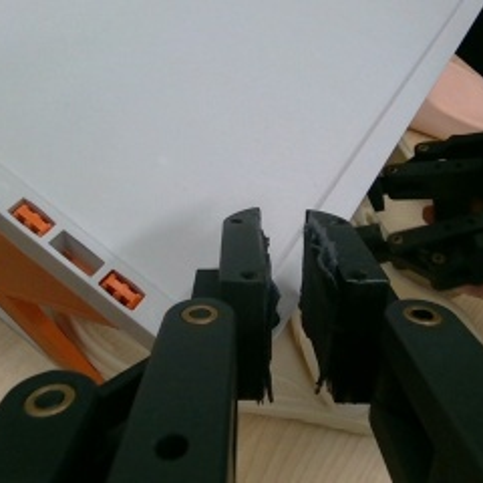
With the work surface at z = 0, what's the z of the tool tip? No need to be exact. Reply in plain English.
The fingertips are 17cm off the work surface.

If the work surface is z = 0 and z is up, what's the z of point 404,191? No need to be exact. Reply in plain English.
Measured up from the work surface, point 404,191 is at 10cm.

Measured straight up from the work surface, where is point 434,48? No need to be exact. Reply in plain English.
Measured up from the work surface, point 434,48 is at 17cm.

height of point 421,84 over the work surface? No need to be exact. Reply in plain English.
Point 421,84 is 17cm above the work surface.

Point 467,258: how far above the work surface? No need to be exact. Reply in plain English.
Point 467,258 is 12cm above the work surface.

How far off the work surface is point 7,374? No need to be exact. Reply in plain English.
Relative to the work surface, the height of point 7,374 is 0cm.

